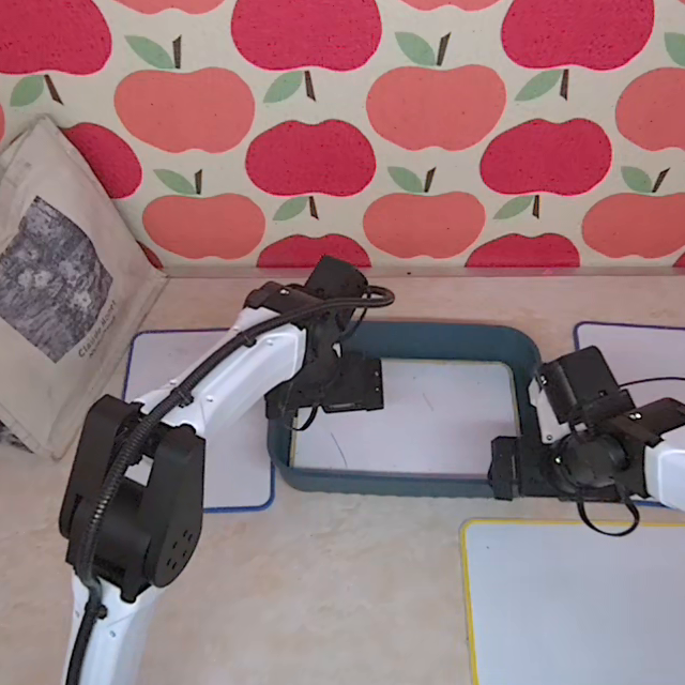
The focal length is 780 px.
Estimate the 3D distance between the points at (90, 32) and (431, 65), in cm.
43.5
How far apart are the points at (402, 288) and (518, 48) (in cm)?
38.4
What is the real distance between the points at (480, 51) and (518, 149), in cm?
17.3
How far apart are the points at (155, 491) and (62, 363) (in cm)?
52.8
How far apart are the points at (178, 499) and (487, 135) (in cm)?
75.1
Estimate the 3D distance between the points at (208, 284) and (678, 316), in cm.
71.6
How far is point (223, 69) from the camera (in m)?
1.016
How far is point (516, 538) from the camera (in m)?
0.944
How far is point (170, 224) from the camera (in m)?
1.203
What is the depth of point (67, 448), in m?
1.031
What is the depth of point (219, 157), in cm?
112.6
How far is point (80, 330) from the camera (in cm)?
104.5
